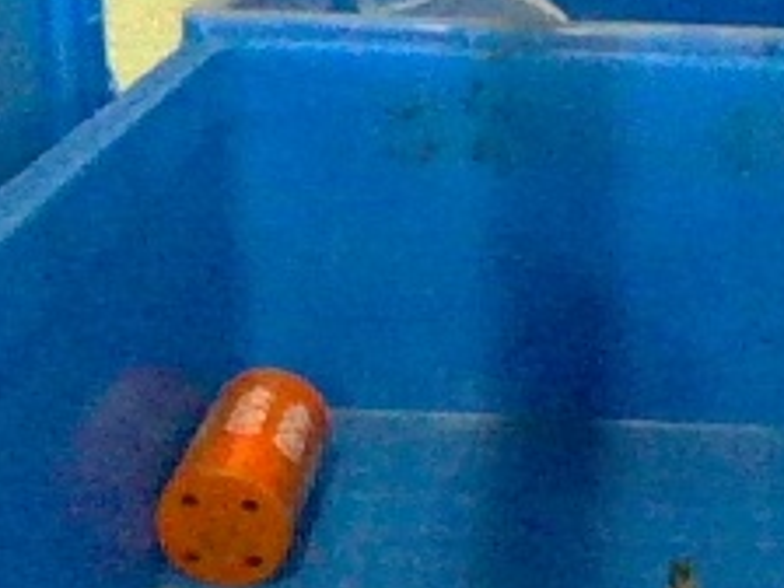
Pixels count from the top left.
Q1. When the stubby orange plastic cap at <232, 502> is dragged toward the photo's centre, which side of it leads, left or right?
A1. right

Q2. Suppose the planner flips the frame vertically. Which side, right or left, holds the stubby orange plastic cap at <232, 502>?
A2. left

